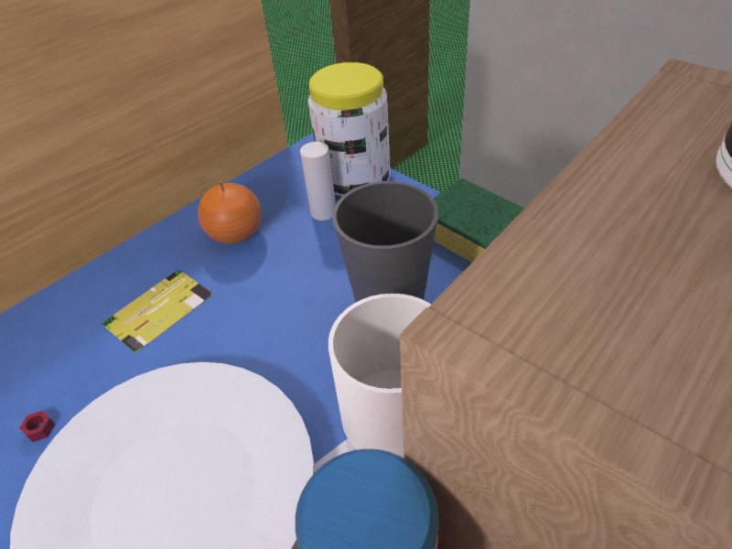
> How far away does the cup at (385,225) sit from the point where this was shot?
about 47.8 cm
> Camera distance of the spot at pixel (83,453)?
about 41.2 cm
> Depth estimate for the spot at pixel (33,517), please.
about 37.6 cm
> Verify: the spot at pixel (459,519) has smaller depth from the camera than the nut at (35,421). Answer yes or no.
yes
